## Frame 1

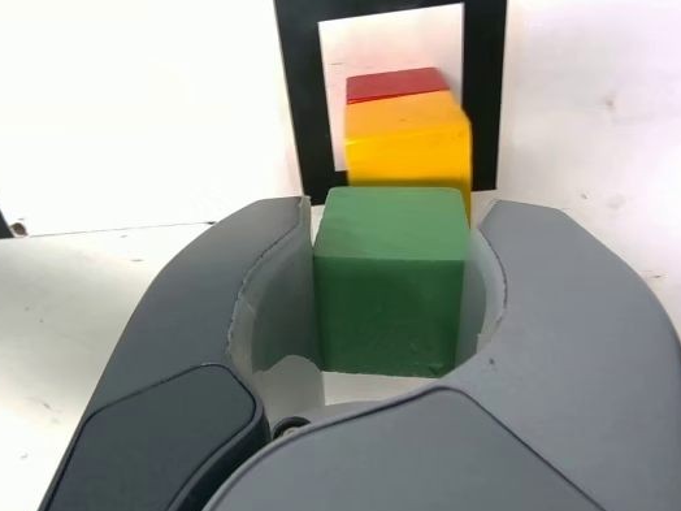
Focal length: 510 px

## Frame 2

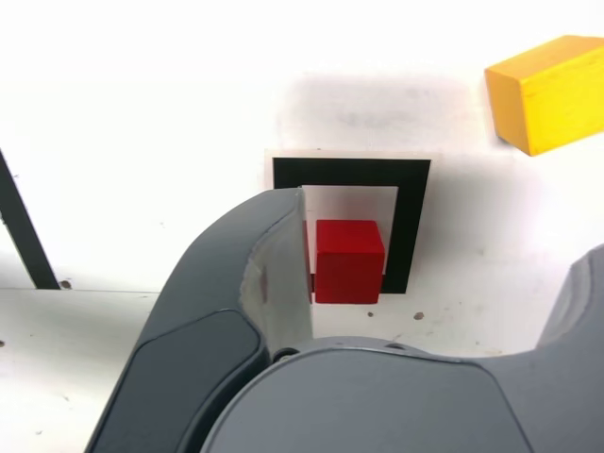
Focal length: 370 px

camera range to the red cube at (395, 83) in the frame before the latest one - 210 millimeters.
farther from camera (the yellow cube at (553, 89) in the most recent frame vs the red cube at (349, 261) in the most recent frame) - The red cube.
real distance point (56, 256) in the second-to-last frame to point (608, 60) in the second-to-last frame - 301 millimeters.
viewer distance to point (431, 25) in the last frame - 190 millimeters.
